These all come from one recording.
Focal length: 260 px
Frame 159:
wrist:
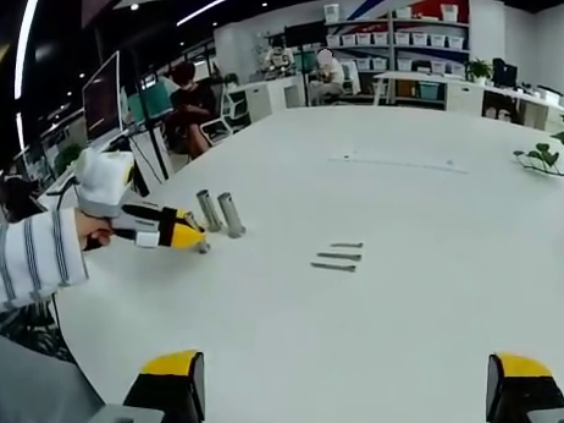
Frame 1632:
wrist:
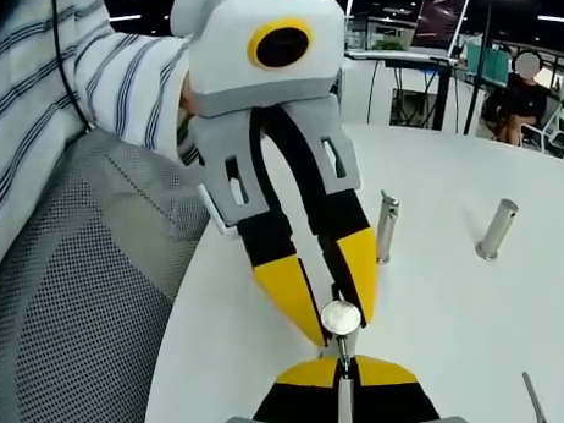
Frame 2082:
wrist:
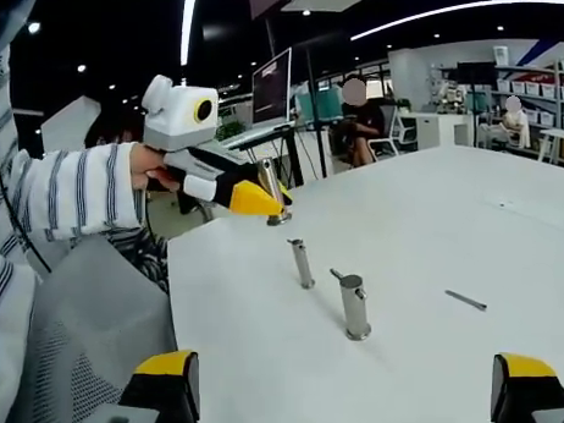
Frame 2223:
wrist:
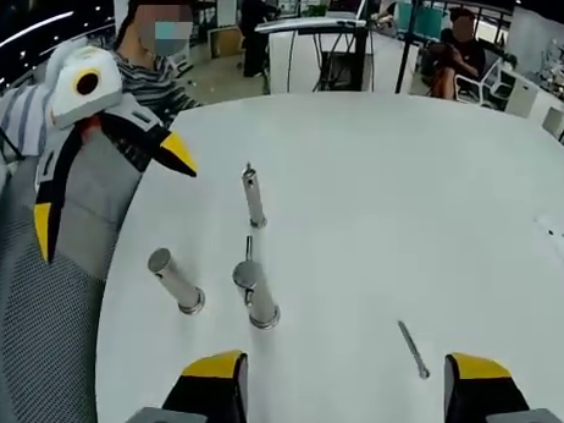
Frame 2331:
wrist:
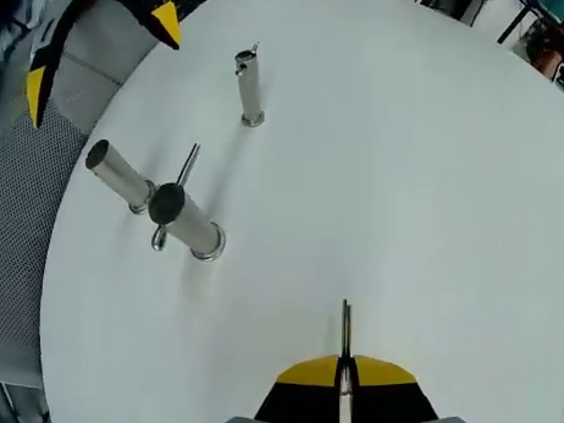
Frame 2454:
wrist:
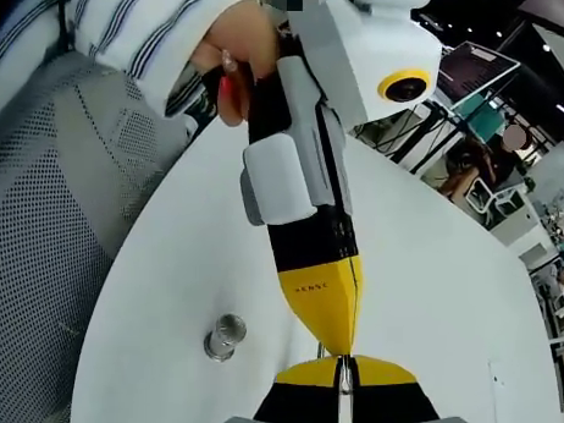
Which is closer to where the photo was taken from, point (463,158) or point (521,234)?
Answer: Point (463,158).
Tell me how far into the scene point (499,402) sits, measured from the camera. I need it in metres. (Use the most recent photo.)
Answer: 0.23 metres.
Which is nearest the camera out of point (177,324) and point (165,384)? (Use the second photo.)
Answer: Point (165,384).
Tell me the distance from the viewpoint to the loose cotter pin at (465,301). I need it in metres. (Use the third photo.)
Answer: 0.21 metres.
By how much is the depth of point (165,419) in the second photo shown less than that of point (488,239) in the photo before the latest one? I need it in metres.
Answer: 0.04 metres.
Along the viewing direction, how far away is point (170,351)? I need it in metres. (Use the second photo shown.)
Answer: 0.17 metres.
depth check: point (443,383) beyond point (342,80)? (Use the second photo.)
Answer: No.
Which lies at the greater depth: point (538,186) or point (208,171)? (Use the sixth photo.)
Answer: Point (538,186).
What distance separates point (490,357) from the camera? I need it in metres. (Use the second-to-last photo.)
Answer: 0.13 metres.
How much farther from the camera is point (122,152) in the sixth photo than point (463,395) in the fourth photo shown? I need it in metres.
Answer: 0.19 metres.
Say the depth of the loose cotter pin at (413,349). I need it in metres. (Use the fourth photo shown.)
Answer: 0.16 metres.
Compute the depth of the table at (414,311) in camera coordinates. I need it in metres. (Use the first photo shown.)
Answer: 0.21 metres.
